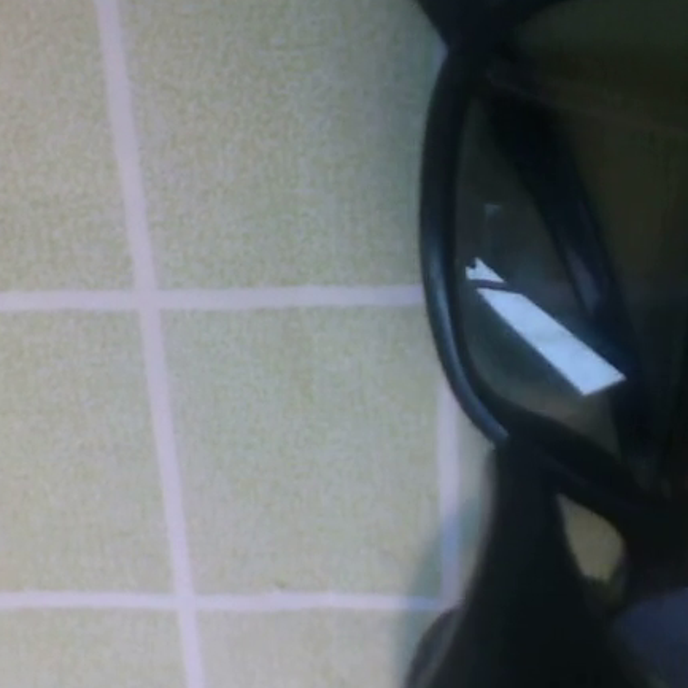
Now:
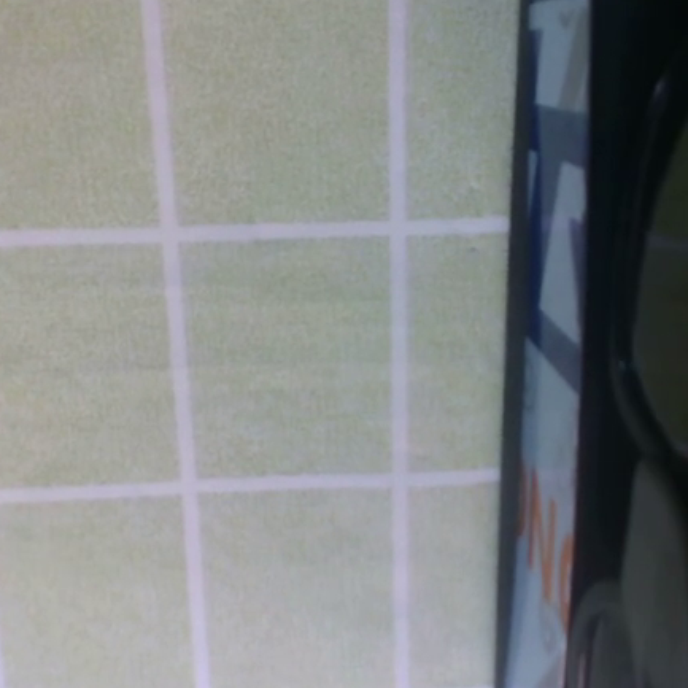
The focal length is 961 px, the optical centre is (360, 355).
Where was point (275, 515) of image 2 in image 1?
out of view
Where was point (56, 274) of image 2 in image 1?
out of view
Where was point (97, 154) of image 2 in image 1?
out of view
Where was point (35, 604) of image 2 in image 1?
out of view
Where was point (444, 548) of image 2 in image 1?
out of view
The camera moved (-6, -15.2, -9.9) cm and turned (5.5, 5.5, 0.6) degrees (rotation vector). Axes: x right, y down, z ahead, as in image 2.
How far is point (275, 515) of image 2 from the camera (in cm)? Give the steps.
Match in image 1: out of view, so can't triangulate
Depth by eye ≈ 18.3 cm
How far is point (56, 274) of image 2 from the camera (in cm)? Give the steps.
Match in image 1: out of view, so can't triangulate
Depth by eye ≈ 16.8 cm
